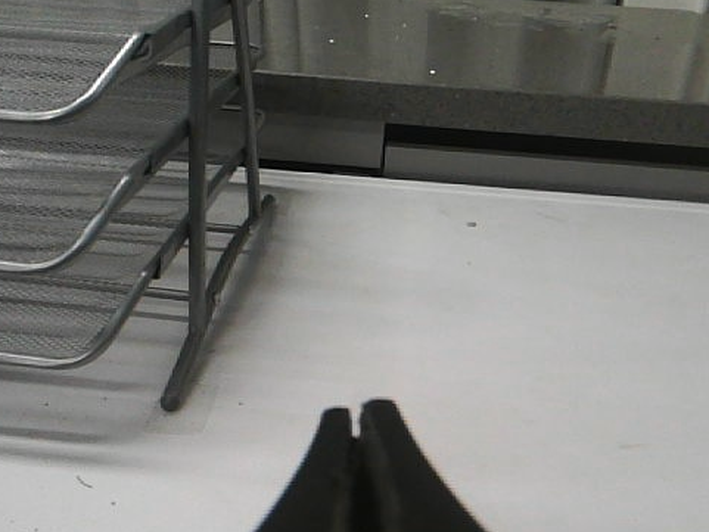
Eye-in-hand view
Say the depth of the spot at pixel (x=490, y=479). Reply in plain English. It's about 351 millimeters away.
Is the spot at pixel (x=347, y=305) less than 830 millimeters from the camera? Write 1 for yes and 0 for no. 1
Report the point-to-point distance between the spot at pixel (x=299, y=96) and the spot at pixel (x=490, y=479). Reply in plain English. It's about 411 millimeters.
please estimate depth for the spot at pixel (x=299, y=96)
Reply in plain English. It's about 652 millimeters away.
